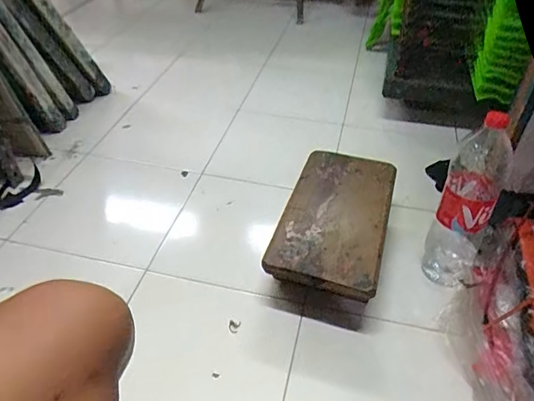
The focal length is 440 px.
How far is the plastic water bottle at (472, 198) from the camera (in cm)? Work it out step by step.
Edge pixels: (501, 111), (433, 282)
True span ≈ 30.2 cm
Apparent span = √((501 − 433)² + (282 − 111)²) = 184 px
Depth = focal length × true span ÷ apparent span = 440 × 30.2 ÷ 184 = 72.2 cm
